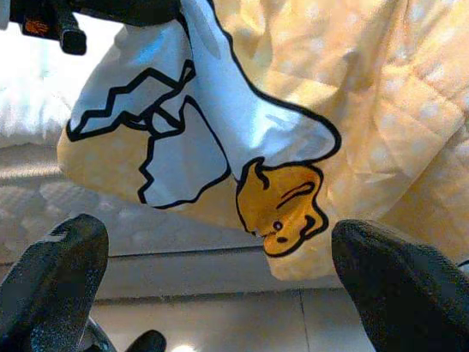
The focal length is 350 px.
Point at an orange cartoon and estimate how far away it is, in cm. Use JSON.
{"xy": [280, 206], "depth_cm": 35.8}
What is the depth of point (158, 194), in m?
0.358
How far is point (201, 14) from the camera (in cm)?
25.5
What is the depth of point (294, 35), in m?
0.269
